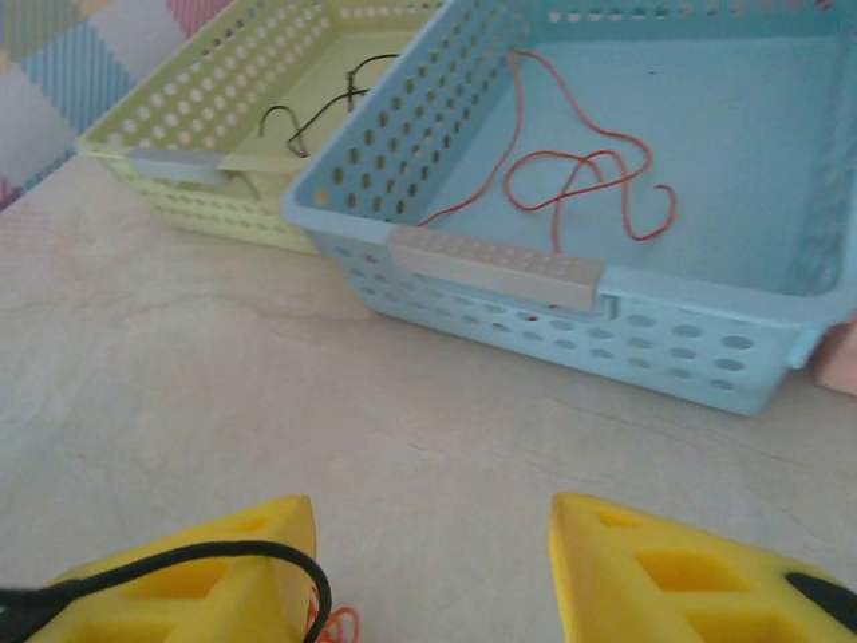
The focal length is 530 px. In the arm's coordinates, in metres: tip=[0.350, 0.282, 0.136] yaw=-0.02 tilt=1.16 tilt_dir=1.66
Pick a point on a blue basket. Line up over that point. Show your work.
Blue basket: at (603, 342)
Going straight down, the gripper lands at: (513, 634)
Offset right in the picture: about 0.049 m
Offset up in the picture: about 0.091 m
Picture right, in the arm's axes = (cos(yaw), sin(yaw)) = (cos(-0.02), sin(-0.02)) = (1.000, -0.020)
Picture up, in the arm's axes = (-sin(yaw), cos(yaw)) = (0.020, 1.000)
Move = offset right * picture right + offset up * picture up = 0.049 * (1.000, -0.020) + 0.091 * (0.020, 1.000) = (0.051, 0.090) m
Target = tip + move = (0.350, 0.282) + (0.051, 0.090) = (0.401, 0.372) m
Length of the move = sqrt(0.051^2 + 0.090^2) = 0.103 m
Lined up before the move (within 0.02 m)? 0.103 >= 0.02, so no
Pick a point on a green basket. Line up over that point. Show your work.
Green basket: at (201, 215)
Going straight down, the gripper lands at: (513, 634)
Offset right in the picture: about -0.177 m
Offset up in the picture: about 0.247 m
Picture right, in the arm's axes = (cos(yaw), sin(yaw)) = (cos(-0.02), sin(-0.02)) = (1.000, -0.020)
Picture up, in the arm's axes = (-sin(yaw), cos(yaw)) = (0.020, 1.000)
Move = offset right * picture right + offset up * picture up = -0.177 * (1.000, -0.020) + 0.247 * (0.020, 1.000) = (-0.172, 0.251) m
Target = tip + move = (0.350, 0.282) + (-0.172, 0.251) = (0.178, 0.533) m
Length of the move = sqrt((-0.172)^2 + 0.251^2) = 0.304 m
Lined up before the move (within 0.02 m)? 0.304 >= 0.02, so no
